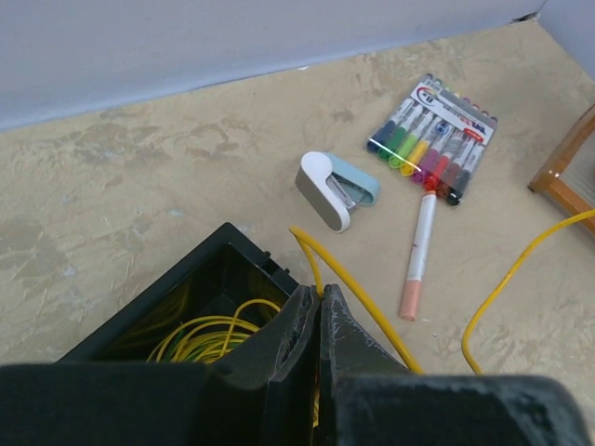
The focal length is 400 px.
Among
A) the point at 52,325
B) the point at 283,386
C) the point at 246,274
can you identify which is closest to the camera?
the point at 283,386

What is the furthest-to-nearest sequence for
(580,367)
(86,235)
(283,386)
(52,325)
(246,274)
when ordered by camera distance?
(580,367) → (86,235) → (52,325) → (246,274) → (283,386)

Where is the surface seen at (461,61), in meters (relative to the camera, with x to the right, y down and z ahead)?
(0.200, -0.197, 0.468)

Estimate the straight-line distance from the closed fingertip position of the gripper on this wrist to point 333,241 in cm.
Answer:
17.3

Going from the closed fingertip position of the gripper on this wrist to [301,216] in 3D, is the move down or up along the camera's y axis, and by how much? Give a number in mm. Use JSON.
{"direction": "up", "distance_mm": 32}

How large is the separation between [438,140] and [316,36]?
6.28 inches

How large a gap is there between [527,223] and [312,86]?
0.25 meters

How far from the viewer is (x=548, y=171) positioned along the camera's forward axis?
362 millimetres

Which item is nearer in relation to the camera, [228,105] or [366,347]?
[366,347]

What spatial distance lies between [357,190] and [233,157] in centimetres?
10.6

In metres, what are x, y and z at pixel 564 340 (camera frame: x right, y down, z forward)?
(0.228, 0.101, 0.315)

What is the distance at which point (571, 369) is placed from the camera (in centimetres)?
30.4

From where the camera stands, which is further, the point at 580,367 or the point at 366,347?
the point at 580,367

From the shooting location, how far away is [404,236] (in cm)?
33.4

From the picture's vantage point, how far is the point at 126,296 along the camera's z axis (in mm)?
271

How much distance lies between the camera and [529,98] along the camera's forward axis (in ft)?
1.52

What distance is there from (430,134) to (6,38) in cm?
33.3

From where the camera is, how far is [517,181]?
1.286 ft

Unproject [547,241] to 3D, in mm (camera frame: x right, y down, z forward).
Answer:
(242, 17, 362)

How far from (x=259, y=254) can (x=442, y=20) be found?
423mm

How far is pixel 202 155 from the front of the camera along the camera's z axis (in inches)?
13.13

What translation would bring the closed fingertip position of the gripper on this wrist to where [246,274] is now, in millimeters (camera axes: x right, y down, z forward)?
(-36, 2, 79)

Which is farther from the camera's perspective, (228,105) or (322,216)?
(228,105)

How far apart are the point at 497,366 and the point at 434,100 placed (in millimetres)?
263

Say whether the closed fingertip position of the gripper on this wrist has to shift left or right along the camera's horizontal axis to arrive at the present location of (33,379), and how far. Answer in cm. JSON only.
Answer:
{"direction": "left", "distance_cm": 3.0}

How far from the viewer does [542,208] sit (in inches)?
15.01

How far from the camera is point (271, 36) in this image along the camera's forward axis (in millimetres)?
372
